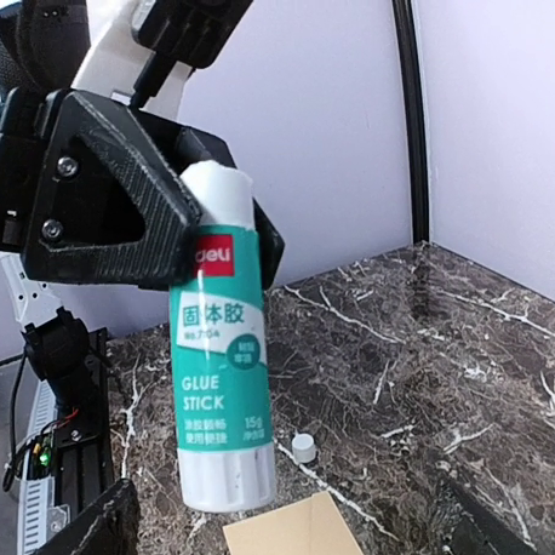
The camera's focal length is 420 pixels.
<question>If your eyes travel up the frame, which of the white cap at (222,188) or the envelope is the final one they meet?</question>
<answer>the white cap</answer>
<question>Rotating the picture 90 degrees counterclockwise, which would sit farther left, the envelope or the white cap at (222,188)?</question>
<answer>the white cap</answer>
